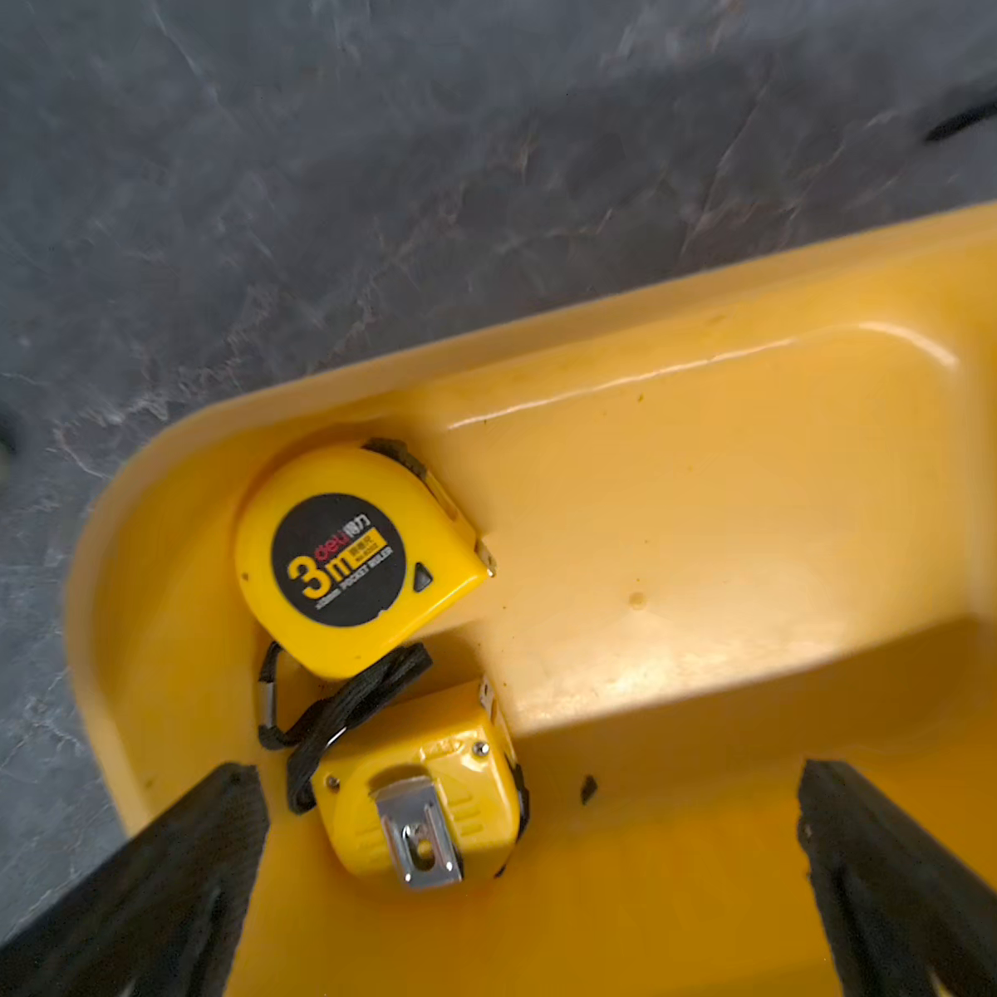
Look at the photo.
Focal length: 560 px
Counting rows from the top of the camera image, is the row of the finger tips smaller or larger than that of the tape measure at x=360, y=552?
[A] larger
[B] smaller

[A]

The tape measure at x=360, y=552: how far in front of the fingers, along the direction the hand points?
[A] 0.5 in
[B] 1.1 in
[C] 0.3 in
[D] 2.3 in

[D]

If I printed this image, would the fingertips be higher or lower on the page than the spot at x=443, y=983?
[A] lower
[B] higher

[B]

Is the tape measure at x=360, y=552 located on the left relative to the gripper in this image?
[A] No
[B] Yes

[B]

